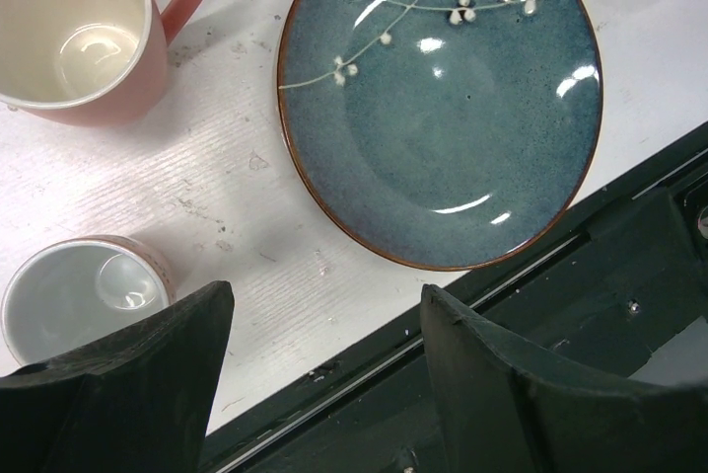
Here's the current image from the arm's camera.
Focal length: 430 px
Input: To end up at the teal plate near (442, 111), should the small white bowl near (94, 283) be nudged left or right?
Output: right
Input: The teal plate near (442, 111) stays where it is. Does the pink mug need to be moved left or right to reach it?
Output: right
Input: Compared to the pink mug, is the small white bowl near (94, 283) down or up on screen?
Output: down
